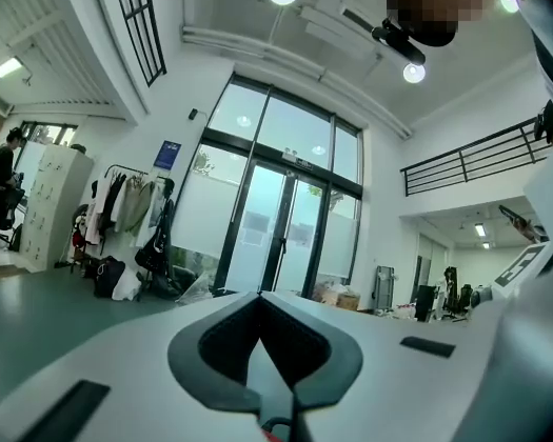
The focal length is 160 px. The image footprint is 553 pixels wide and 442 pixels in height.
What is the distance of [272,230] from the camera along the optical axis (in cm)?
275.1

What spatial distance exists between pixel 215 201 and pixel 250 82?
2.872 m

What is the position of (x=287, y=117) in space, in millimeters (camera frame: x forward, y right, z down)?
(3060, 266, -2221)

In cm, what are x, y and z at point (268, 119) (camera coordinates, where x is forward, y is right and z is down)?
(288.1, -13.4, -205.5)

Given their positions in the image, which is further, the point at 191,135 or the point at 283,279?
the point at 283,279

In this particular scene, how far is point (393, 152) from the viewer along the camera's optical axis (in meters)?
3.887

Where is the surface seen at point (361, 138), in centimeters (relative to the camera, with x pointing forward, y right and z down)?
(379.7, 234.0, -219.3)

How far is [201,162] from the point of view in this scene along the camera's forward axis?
7.790 ft

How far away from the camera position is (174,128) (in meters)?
1.983

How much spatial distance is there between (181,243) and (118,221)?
3.310 ft

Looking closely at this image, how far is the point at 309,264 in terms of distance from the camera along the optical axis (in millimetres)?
2961

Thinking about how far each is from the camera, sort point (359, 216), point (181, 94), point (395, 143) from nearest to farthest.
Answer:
point (181, 94) → point (359, 216) → point (395, 143)

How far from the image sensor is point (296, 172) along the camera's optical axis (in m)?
2.993

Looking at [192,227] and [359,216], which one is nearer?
[192,227]

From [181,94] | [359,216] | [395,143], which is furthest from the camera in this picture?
[395,143]

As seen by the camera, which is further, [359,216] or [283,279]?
[359,216]

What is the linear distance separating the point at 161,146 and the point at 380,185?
14.753 feet

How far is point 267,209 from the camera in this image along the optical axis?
2.741 metres

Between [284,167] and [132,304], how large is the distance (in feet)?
10.102

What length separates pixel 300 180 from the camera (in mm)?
3019

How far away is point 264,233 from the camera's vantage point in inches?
106.45

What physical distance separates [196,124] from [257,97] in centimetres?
157.7

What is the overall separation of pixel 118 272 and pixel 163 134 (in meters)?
2.060
